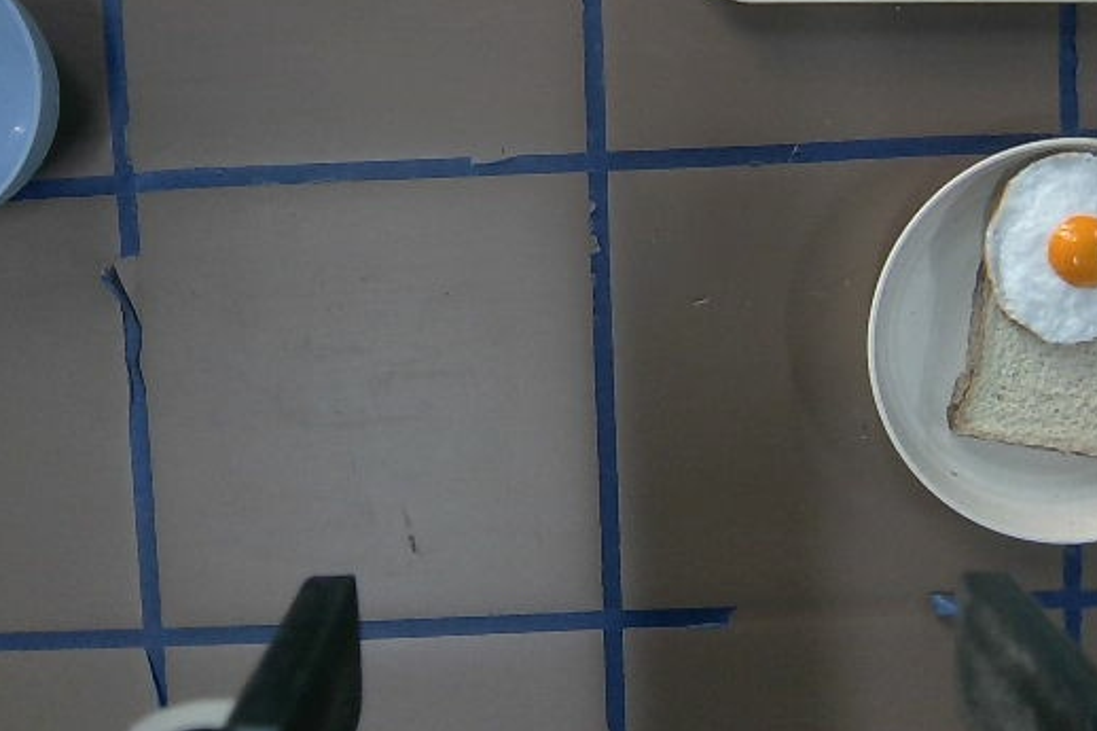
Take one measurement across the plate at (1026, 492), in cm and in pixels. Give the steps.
Physical span ≈ 19.9 cm
Edge pixels: (1056, 140), (1056, 541)
Span in pixels = 541 − 140 = 401 px
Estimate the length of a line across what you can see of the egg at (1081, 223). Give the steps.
Physical span ≈ 9.0 cm
Edge pixels: (1081, 153), (1081, 340)
Span in pixels = 340 − 153 = 187 px
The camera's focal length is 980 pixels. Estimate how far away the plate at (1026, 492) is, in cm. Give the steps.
Depth = focal length × physical span ÷ span in pixels = 980 × 19.9 ÷ 401 = 48.6 cm
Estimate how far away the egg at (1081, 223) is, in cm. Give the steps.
Depth = focal length × physical span ÷ span in pixels = 980 × 9.0 ÷ 187 = 47.2 cm
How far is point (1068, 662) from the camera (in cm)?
11.8
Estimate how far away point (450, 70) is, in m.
0.49
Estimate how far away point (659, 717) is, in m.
0.52
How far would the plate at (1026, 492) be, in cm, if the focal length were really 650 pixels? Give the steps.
Depth = focal length × physical span ÷ span in pixels = 650 × 19.9 ÷ 401 = 32.3 cm
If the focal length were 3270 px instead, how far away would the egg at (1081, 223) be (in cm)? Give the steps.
Depth = focal length × physical span ÷ span in pixels = 3270 × 9.0 ÷ 187 = 157.4 cm
